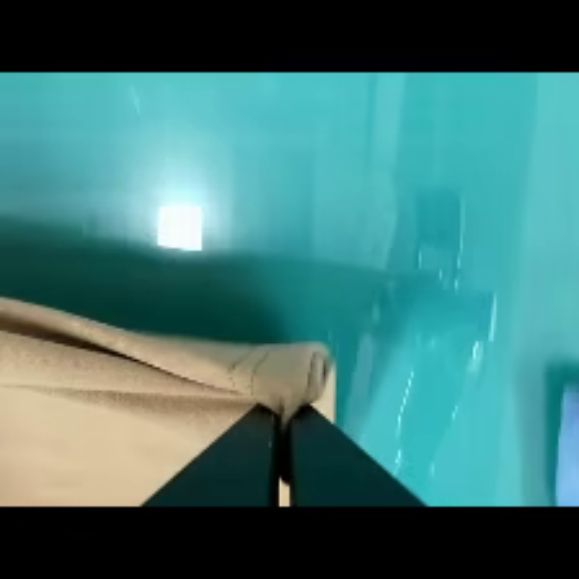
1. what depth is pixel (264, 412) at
That's 15.1 cm.
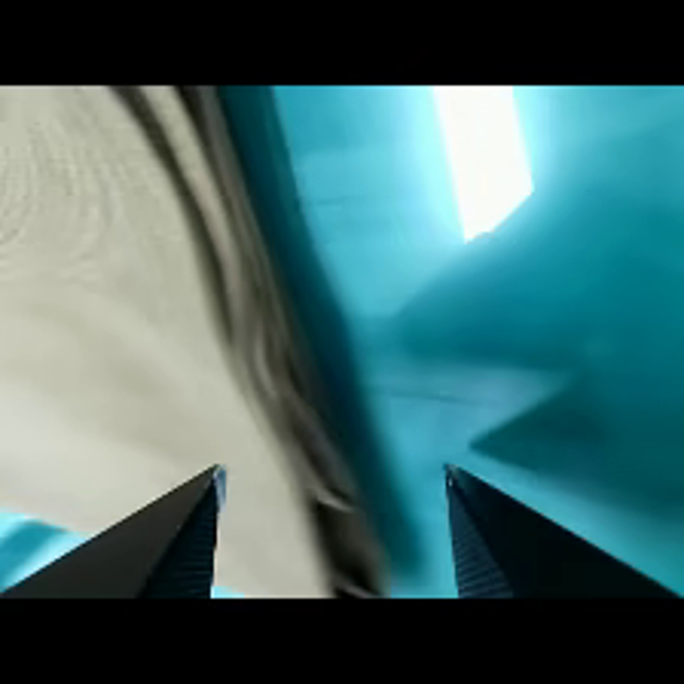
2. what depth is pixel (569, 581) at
That's 10.9 cm.
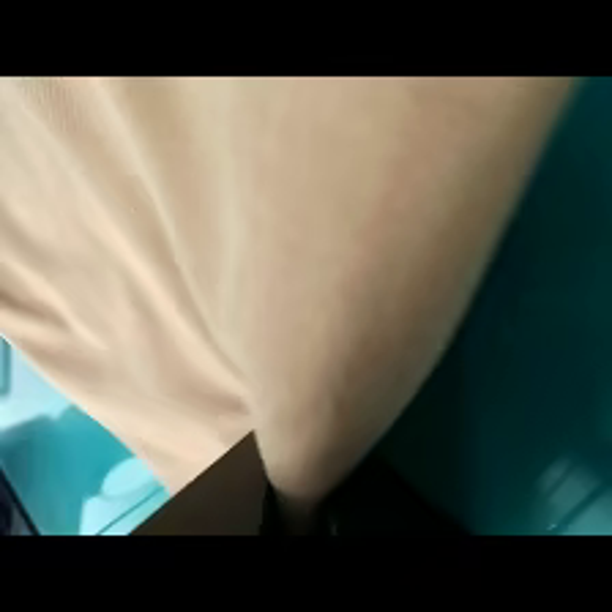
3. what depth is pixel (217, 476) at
That's 12.6 cm.
